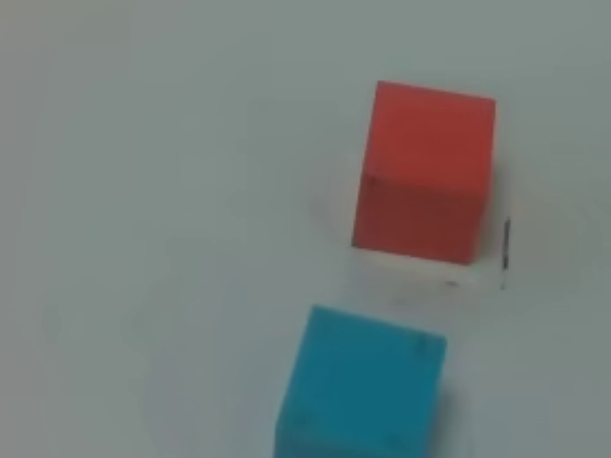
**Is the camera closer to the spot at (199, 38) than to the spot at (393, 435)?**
no

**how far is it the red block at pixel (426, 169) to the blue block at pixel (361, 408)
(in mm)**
84 mm

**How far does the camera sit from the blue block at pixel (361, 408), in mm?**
359 mm

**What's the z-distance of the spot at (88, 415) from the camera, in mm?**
388 mm

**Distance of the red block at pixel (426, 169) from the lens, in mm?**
405 mm

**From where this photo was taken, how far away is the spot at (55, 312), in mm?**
408 mm

